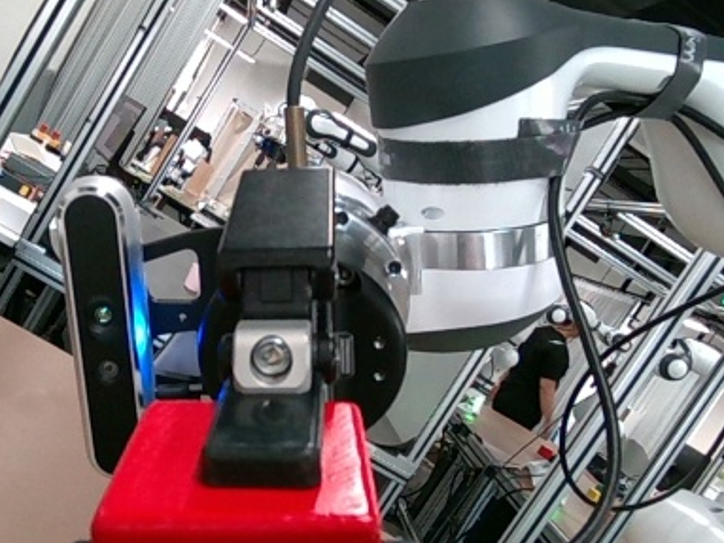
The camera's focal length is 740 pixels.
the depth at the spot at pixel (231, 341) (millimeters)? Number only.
151
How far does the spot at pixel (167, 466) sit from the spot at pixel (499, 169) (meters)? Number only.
0.278
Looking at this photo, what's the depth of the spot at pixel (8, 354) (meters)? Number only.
1.113
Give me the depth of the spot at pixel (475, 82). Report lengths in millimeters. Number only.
372
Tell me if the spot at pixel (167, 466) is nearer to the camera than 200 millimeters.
Yes.
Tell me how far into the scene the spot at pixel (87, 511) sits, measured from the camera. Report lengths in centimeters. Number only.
83.5
